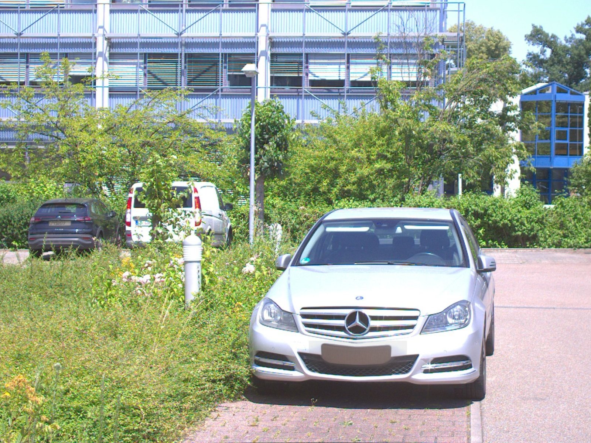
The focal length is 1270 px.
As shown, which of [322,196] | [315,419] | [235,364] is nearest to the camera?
[315,419]

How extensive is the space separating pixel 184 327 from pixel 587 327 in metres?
6.87

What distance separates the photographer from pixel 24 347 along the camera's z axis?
939 cm

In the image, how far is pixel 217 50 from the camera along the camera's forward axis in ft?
152

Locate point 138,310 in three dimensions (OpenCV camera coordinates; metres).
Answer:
(-1.30, 0.73, 10.50)

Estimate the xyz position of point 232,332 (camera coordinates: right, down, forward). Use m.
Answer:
(-0.53, 0.92, 10.60)

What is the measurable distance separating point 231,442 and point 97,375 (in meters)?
0.95

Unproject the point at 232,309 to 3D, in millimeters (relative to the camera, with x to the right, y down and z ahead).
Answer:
(-552, 775, 11153)

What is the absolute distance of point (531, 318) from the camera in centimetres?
1618

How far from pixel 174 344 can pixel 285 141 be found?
21987 mm

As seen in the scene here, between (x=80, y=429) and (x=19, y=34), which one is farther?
(x=19, y=34)

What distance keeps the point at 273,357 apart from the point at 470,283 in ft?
5.36

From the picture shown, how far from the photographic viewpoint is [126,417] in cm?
707

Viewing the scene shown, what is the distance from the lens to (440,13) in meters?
45.2

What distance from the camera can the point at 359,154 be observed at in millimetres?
34911

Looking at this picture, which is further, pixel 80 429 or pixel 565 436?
pixel 565 436

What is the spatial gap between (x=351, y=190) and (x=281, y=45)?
1190 centimetres

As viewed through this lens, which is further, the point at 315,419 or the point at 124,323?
the point at 124,323

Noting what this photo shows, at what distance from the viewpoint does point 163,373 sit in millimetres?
7849

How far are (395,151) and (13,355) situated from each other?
90.7 feet

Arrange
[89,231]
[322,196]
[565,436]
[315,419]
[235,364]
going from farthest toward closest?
[322,196] → [89,231] → [235,364] → [315,419] → [565,436]

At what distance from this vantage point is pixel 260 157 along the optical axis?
102 ft

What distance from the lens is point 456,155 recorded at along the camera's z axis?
122 feet
